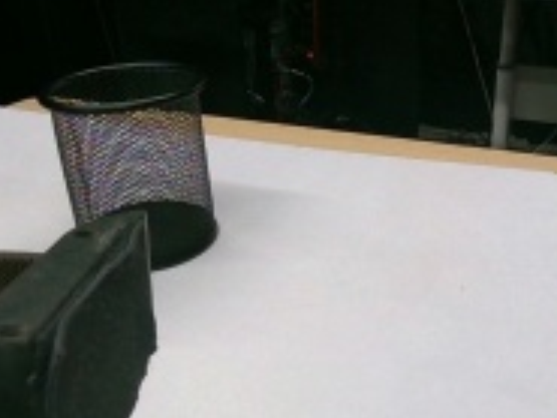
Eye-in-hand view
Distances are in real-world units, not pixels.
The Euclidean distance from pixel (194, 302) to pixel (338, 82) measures 188 cm.
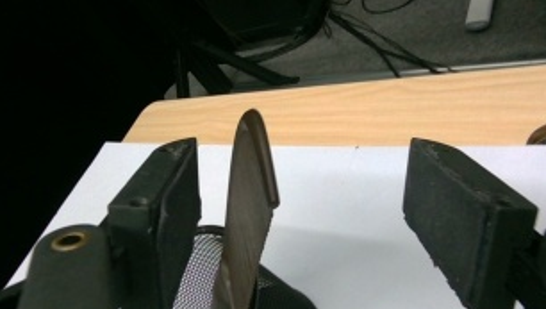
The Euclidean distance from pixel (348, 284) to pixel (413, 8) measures 142 cm.
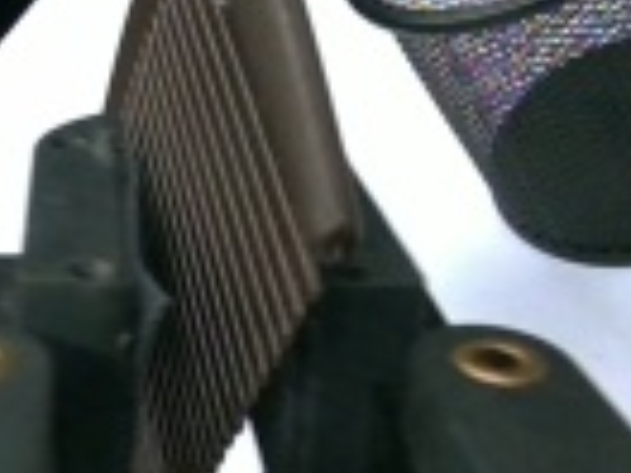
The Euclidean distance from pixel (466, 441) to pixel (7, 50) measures 54 cm.
